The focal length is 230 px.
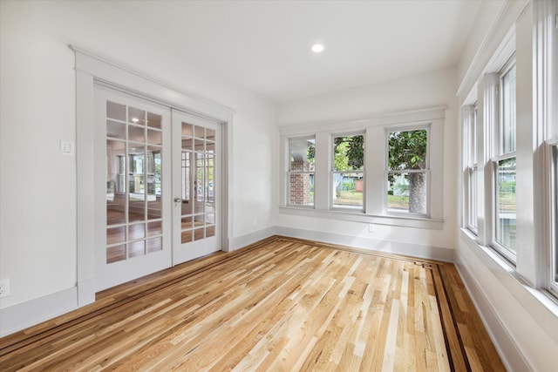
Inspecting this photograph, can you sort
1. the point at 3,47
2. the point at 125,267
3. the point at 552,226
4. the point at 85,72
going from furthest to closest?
the point at 125,267
the point at 85,72
the point at 3,47
the point at 552,226

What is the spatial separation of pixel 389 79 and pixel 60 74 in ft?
14.0

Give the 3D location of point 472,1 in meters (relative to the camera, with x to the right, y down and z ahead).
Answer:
(1.85, -1.76, 2.17)

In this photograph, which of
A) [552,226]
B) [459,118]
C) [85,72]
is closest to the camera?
[552,226]

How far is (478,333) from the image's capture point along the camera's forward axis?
1.80 metres

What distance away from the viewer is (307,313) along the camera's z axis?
2.09 m

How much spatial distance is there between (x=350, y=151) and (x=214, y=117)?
2.53 meters

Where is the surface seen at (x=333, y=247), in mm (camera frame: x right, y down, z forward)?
(982, 1116, 4102)

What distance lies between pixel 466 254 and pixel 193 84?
13.8ft

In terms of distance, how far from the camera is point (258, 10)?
2.32m

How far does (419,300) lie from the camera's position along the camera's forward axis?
2.31 m

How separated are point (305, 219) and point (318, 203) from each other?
43cm

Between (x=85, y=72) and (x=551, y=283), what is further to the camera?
(x=85, y=72)

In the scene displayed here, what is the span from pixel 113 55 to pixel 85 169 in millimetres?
1243

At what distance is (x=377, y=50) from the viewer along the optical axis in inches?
119

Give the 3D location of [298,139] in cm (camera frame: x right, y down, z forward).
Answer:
(43, -100, 494)

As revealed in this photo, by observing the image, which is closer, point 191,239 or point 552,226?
point 552,226

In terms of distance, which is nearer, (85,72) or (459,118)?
(85,72)

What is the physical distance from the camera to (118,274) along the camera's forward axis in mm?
2555

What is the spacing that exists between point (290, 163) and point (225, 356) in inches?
155

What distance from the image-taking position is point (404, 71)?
140 inches

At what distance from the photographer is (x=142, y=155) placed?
108 inches

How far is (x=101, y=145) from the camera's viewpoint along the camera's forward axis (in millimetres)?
2355
